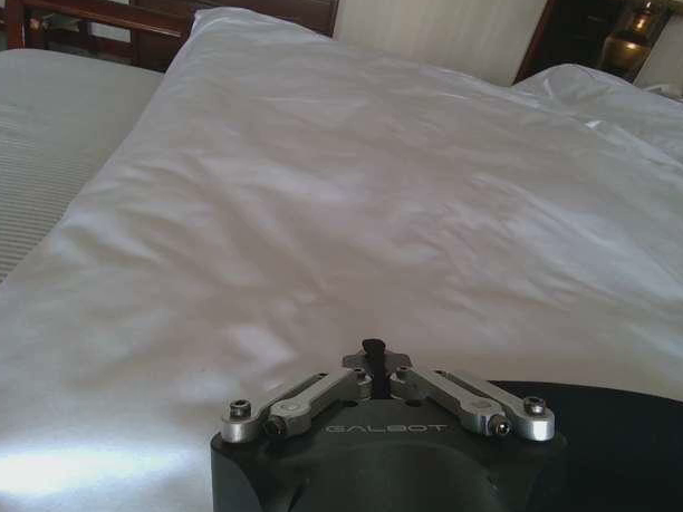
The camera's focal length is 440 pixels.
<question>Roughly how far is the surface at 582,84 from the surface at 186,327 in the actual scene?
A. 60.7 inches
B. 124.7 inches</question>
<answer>A.</answer>
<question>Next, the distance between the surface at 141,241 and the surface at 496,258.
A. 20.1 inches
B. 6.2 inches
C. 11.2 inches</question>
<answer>C.</answer>
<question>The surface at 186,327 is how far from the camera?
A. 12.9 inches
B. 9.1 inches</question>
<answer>B.</answer>
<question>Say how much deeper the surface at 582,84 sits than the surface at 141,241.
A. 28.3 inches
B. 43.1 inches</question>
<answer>B.</answer>
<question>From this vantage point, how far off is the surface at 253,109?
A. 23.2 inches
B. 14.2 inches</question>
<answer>A.</answer>
